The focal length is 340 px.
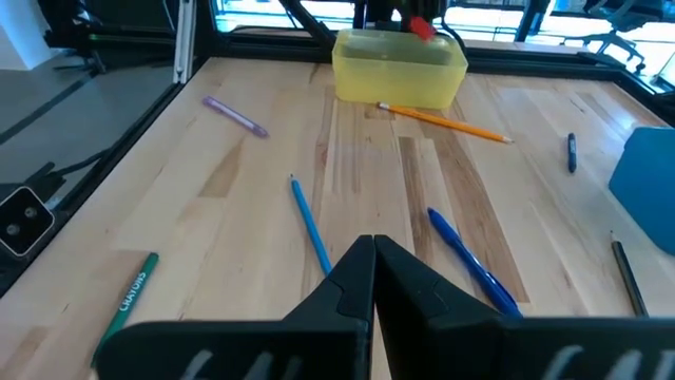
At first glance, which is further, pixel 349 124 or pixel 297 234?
pixel 349 124

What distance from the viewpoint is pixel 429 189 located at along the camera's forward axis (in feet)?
1.191

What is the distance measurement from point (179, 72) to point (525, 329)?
1.944 ft

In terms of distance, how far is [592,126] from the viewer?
0.482 metres

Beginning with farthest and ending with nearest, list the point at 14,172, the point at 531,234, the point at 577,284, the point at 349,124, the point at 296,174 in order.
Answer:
the point at 14,172 → the point at 349,124 → the point at 296,174 → the point at 531,234 → the point at 577,284

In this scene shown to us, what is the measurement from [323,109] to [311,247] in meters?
0.242

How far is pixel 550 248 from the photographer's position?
31.0 cm

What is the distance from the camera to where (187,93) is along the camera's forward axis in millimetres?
494

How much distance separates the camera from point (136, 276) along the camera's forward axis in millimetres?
267

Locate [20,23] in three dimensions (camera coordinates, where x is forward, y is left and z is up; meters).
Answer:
(2.397, 2.287, 1.174)

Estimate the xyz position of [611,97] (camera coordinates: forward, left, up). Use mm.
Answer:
(553, -436, 151)

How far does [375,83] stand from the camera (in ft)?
1.557

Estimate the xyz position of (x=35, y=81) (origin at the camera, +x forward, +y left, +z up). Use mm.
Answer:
(2374, 2170, 761)

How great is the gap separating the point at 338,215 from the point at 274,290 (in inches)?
3.78

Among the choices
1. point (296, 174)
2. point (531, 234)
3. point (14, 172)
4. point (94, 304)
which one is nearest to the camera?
point (94, 304)

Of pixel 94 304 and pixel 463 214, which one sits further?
pixel 463 214

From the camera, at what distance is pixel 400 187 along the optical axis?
1.193ft

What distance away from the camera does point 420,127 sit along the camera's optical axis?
1.493ft

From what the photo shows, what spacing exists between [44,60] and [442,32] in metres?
3.280

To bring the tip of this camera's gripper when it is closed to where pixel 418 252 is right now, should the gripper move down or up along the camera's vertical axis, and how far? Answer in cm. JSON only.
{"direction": "down", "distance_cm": 3.6}

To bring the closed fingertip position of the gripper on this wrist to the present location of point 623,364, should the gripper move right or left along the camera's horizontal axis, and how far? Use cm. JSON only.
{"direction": "right", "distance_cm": 1.9}

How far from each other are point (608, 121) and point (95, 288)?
0.644m

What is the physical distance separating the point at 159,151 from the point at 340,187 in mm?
213

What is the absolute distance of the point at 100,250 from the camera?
0.283 meters

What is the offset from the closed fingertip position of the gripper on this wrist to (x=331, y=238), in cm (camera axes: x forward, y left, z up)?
(19.8, 2.2, -2.4)

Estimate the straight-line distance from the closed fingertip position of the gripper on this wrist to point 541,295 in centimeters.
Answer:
23.2

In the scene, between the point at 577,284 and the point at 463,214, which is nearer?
the point at 577,284
